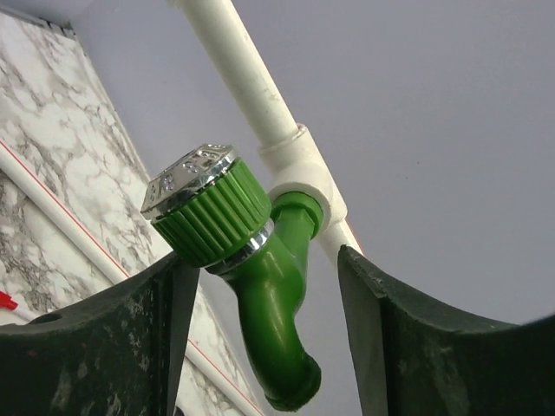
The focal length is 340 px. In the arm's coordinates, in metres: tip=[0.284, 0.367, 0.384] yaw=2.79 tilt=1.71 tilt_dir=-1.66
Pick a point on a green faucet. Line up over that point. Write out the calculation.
Green faucet: at (212, 217)
Going straight down, the gripper lands at: (266, 254)
Offset right in the picture ≈ -0.042 m
Offset up in the picture ≈ -0.031 m (as if seen from straight overhead; perspective puts the point's pixel above the landing spot)
Picture right, in the arm's axes = (cos(yaw), sin(yaw)) = (cos(2.79), sin(2.79)) = (-0.939, 0.344)
Picture up, in the arm's axes = (-sin(yaw), cos(yaw)) = (-0.344, -0.939)
Move = offset right * picture right + offset up * picture up = -0.042 * (-0.939, 0.344) + (-0.031) * (-0.344, -0.939) = (0.050, 0.015) m
New position = tip + move = (0.284, 0.367) + (0.050, 0.015) = (0.334, 0.382) m
Distance to move = sqrt(0.050^2 + 0.015^2) = 0.052 m
Already lined up (within 0.02 m)? 0.052 >= 0.02, so no
